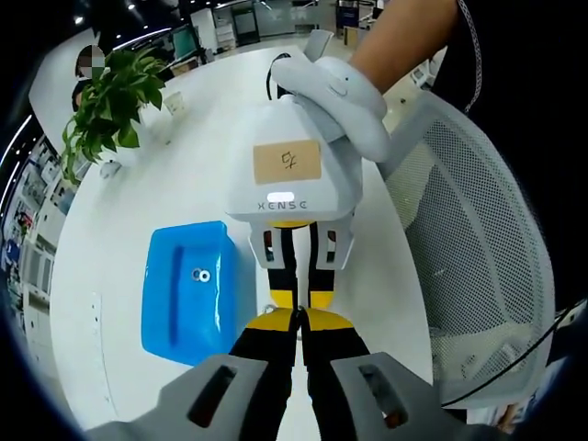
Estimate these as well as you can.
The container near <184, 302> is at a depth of 217 millimetres.
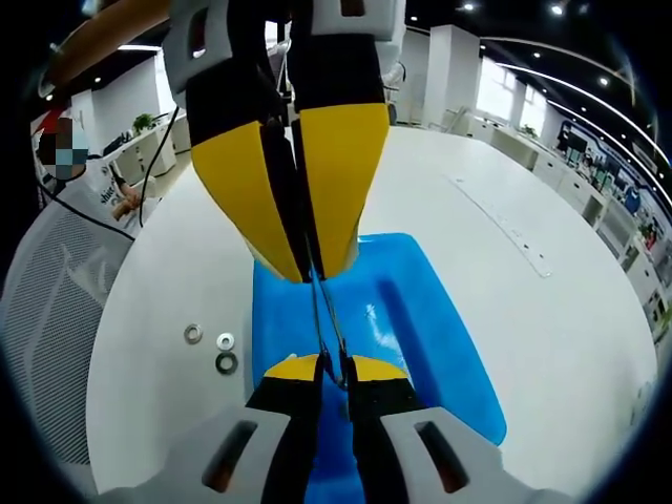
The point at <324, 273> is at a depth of 64 millimetres.
